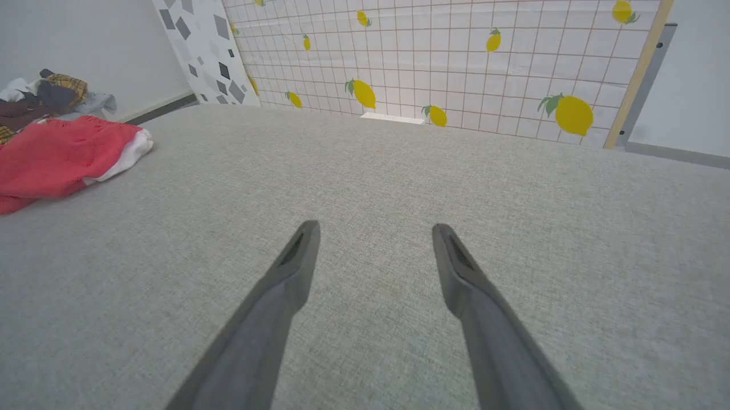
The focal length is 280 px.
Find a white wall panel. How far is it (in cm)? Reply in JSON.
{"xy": [455, 51], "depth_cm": 64.3}
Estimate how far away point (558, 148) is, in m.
0.248
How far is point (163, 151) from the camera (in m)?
0.349
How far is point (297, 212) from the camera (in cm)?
21.6
